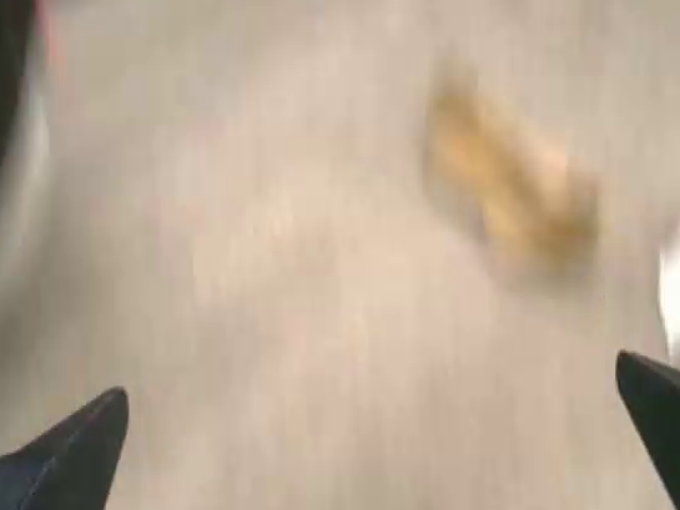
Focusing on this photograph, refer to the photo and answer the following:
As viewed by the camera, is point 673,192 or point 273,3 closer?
point 673,192

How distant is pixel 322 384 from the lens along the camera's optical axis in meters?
0.422

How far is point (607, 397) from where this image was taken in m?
0.413

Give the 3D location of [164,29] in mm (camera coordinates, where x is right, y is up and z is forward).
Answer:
(-186, 177, 657)

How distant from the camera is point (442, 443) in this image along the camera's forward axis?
39.7 centimetres

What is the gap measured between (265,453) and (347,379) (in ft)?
0.227

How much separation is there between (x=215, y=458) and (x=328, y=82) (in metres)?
0.313

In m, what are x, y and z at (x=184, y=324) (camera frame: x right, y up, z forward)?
(-0.116, -0.039, 0.452)

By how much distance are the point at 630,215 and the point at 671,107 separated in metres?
0.124

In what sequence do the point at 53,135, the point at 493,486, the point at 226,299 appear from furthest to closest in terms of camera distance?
the point at 53,135
the point at 226,299
the point at 493,486

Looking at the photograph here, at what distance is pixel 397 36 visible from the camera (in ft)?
2.102

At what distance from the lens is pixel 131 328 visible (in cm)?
45.1

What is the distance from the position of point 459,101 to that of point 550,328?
202 millimetres

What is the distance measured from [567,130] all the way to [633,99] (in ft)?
0.245

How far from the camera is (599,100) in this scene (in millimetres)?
581

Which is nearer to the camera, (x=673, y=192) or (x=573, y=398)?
(x=573, y=398)

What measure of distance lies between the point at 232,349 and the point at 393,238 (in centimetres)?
14.5

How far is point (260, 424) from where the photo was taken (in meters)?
0.406

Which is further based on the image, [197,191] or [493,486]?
[197,191]

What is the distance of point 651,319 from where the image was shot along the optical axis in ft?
1.467

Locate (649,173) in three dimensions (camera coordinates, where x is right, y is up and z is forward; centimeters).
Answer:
(26.0, 5.0, 52.7)

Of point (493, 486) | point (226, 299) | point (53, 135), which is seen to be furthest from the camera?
point (53, 135)

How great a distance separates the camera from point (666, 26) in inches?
25.19
